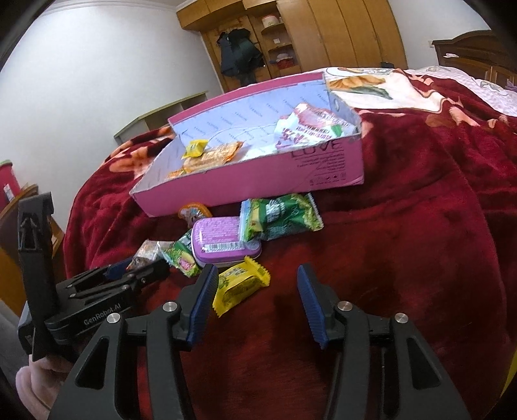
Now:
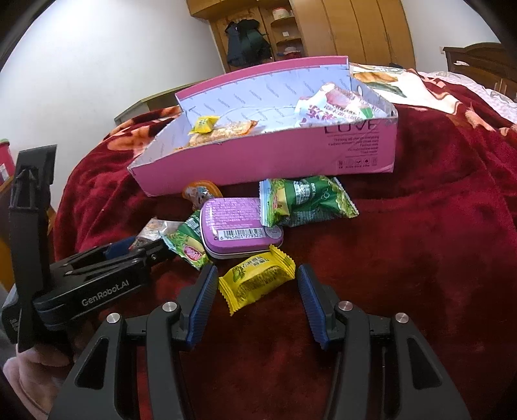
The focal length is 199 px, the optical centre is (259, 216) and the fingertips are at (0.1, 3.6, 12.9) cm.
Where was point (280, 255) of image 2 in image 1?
[255, 265]
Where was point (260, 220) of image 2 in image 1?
[239, 236]
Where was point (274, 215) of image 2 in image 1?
[249, 231]
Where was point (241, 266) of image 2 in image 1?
[224, 275]
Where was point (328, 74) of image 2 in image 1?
[306, 90]
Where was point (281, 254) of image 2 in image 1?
[255, 264]
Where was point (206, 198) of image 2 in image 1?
[197, 217]
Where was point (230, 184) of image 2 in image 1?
[218, 204]
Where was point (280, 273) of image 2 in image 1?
[257, 281]
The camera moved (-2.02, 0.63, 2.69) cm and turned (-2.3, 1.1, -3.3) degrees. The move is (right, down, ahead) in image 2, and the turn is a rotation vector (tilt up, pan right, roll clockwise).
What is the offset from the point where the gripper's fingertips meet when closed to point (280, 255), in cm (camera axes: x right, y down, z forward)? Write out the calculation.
Match in image 1: (255, 265)
Lens distortion: small
Corrected for the turn = (255, 265) rotated by (2.3, -1.1, 3.3) degrees = (249, 256)
Disparity in x = 249 - 280 = -31 px
Pixels from centre = 249 - 259 = -10 px
Depth = (focal length · move right - pixels from centre · move ahead) / disparity = (199 · (-2.02) - (-10) · 2.69) / (-31) = (-401.98 - (-26.9)) / (-31) = -375.08 / (-31) = 12.1 cm
Right of the camera = (x - centre x) · depth / focal length = (280 - 259) · 12.1 / 199 = 1.3 cm
Down from the camera = (y - centre y) · depth / focal length = (255 - 216) · 12.1 / 199 = 2.4 cm
Offset = (right, down, depth) - fingertips = (1.3, 2.4, 12.1) - (0.1, 3.6, 12.9) = (1.2, -1.2, -0.8) cm
Between the fingers? maybe
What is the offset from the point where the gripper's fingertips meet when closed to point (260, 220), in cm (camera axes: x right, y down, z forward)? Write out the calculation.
Match in image 1: (239, 236)
Lens distortion: small
Corrected for the turn = (239, 236) rotated by (2.3, -1.1, 3.3) degrees = (234, 227)
Disparity in x = 234 - 260 = -26 px
Pixels from centre = 234 - 259 = -25 px
Depth = (focal length · move right - pixels from centre · move ahead) / disparity = (199 · (-2.02) - (-25) · 2.69) / (-26) = (-401.98 - (-67.25)) / (-26) = -334.73 / (-26) = 12.9 cm
Right of the camera = (x - centre x) · depth / focal length = (260 - 259) · 12.9 / 199 = 0.1 cm
Down from the camera = (y - centre y) · depth / focal length = (220 - 216) · 12.9 / 199 = 0.3 cm
Offset = (right, down, depth) - fingertips = (0.1, 0.3, 12.9) - (0.1, 3.6, 12.9) = (0.0, -3.3, 0.0) cm
Between the fingers? no
